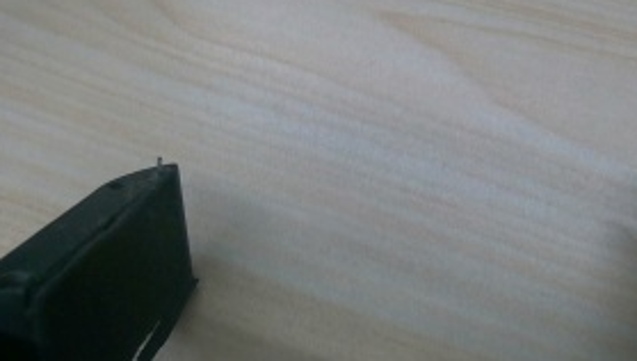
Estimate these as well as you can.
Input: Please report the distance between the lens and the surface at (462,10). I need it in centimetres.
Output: roughly 12 cm
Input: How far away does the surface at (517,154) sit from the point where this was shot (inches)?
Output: roughly 4 in
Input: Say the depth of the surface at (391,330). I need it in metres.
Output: roughly 0.09 m
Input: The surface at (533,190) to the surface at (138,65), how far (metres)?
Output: roughly 0.10 m
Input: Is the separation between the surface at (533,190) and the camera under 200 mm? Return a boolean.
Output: true
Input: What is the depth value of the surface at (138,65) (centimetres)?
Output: roughly 12 cm
